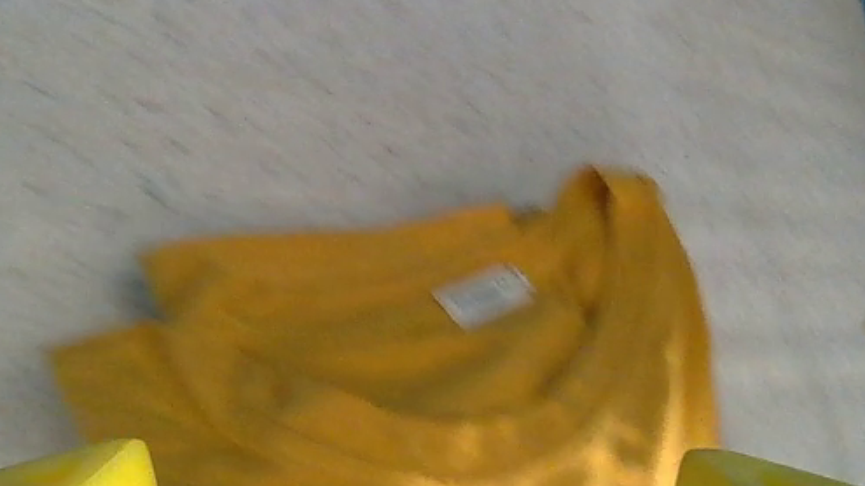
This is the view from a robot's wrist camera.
| t-shirt position in the image | x=422, y=427 |
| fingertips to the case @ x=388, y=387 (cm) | Not in view |
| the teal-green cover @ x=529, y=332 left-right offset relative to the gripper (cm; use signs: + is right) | Teal-green cover not visible |
